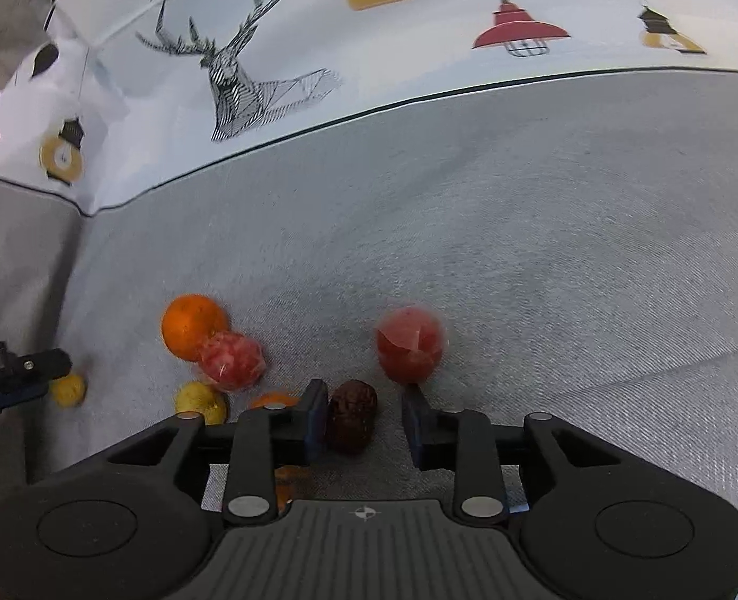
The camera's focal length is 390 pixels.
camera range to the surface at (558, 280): 16.8 centimetres.
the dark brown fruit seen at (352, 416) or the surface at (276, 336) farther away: The surface at (276, 336).
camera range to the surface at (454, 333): 17.6 centimetres.
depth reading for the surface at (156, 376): 21.6 centimetres.
